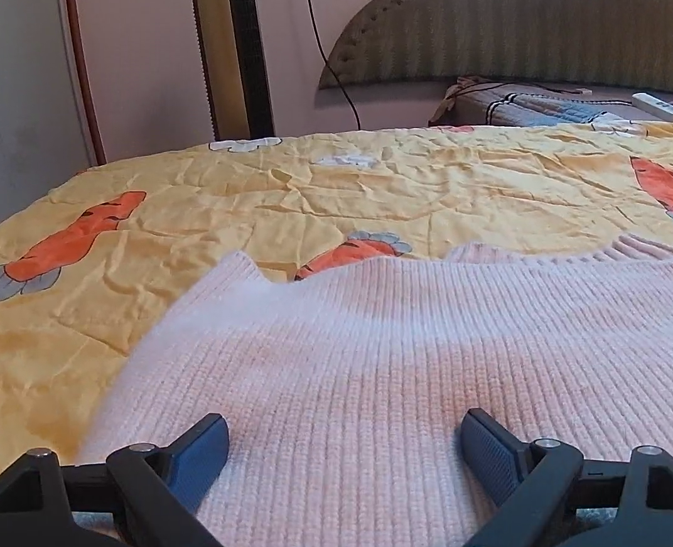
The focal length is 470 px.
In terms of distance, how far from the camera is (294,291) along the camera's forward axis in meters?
0.23

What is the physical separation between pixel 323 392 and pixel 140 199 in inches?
15.18

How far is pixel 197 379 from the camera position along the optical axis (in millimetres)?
158

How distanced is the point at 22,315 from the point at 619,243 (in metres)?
0.40

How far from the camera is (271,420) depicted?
0.14 m

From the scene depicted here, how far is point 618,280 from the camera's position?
22.1cm

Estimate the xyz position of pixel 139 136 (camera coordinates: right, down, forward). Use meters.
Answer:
(-0.621, -0.442, 1.361)

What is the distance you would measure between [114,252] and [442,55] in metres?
1.24

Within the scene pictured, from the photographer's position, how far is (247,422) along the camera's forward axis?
14.1cm

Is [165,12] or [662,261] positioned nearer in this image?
[662,261]

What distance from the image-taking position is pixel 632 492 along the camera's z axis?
0.07 metres

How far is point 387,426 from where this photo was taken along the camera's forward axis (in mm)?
142

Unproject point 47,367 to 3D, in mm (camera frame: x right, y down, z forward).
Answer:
(-158, 48, 218)

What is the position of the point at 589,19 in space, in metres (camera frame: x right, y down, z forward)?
(0.811, -0.851, 1.215)

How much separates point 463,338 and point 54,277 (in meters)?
0.30

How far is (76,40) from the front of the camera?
1170mm

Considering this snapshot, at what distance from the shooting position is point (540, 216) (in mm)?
345

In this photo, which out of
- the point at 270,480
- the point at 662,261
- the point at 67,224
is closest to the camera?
the point at 270,480

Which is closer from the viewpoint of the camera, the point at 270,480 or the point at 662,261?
the point at 270,480

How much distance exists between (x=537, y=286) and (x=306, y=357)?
0.402ft

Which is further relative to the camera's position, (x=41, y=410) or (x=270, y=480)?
(x=41, y=410)

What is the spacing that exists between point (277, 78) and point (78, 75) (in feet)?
2.07

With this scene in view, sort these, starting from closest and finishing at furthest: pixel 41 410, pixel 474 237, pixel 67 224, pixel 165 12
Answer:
pixel 41 410
pixel 474 237
pixel 67 224
pixel 165 12
